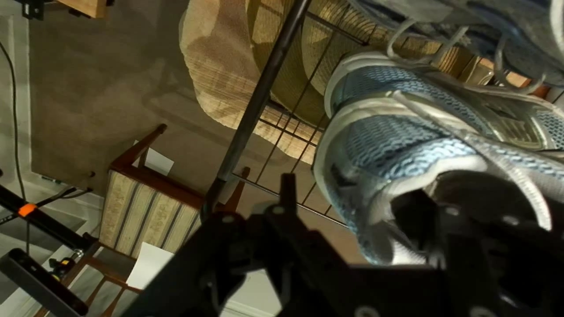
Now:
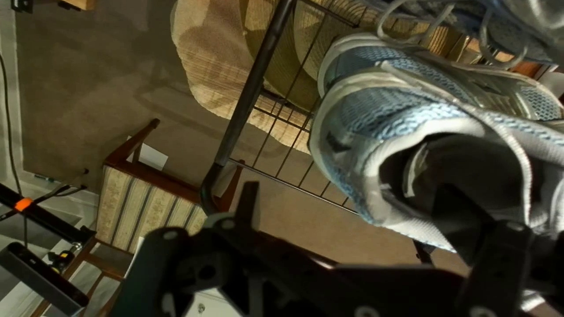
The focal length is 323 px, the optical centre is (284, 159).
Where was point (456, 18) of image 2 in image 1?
[470, 40]
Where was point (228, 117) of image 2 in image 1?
[234, 127]
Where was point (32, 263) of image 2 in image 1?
[32, 270]
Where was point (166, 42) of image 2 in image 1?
[174, 50]
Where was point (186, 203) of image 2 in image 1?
[190, 209]
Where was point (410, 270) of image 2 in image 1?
on the gripper
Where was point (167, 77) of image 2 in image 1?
[175, 83]
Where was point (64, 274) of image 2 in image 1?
[64, 281]
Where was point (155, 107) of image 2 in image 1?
[162, 112]
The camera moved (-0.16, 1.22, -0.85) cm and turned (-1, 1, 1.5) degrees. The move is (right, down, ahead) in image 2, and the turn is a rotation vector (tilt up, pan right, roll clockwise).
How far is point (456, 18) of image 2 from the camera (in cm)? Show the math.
In image 1: (470, 40)
Lens distortion: small
Without the rotation = (470, 40) rotated by (1, -1, -1.5) degrees = (461, 30)
Parallax in y = 30 - 18 = 12 px
Pixels from centre = 30 - 159 = -129 px
Depth = (focal length × move down - pixels from centre × move ahead) / parallax = (323 × 1.22 - (-129) × (-0.85)) / 12 = (394.06 - 109.65) / 12 = 284.41 / 12 = 23.7 cm
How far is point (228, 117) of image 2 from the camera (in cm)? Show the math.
In image 1: (234, 127)
Lens distortion: small
Without the rotation = (234, 127) rotated by (1, -1, -1.5) degrees = (227, 123)
Parallax in y = 123 - 117 = 6 px, too small to triangulate
Depth ≈ 68.6 cm
